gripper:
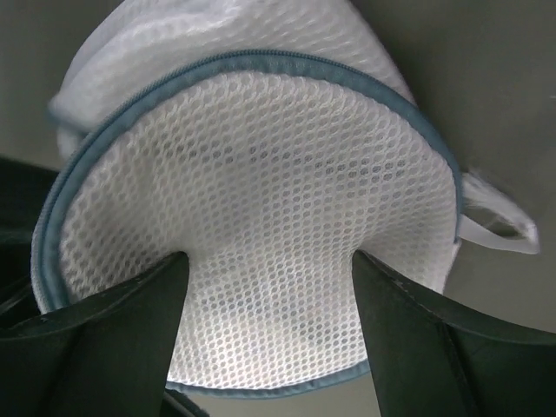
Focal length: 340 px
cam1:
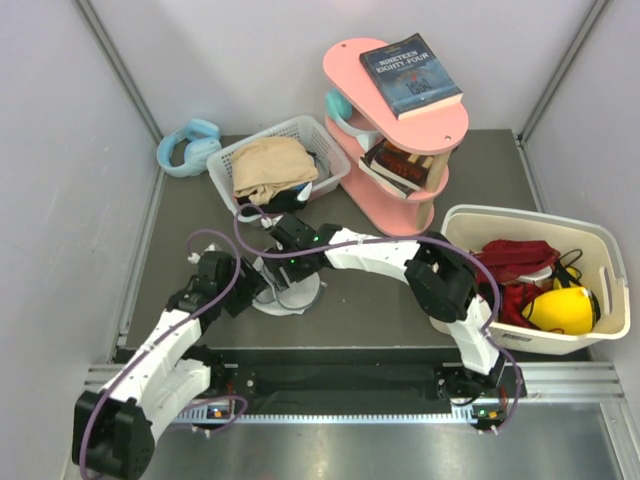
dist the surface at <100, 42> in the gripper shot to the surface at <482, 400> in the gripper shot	0.159 m
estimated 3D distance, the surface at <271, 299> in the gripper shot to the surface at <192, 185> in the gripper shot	0.062 m
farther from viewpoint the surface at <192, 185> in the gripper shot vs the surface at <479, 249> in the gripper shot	The surface at <479, 249> in the gripper shot
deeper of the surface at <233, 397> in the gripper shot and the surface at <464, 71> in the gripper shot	The surface at <233, 397> in the gripper shot
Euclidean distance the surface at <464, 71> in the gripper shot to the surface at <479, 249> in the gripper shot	0.076 m
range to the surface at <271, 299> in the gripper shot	0.150 m
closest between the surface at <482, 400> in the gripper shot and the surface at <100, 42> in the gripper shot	The surface at <482, 400> in the gripper shot
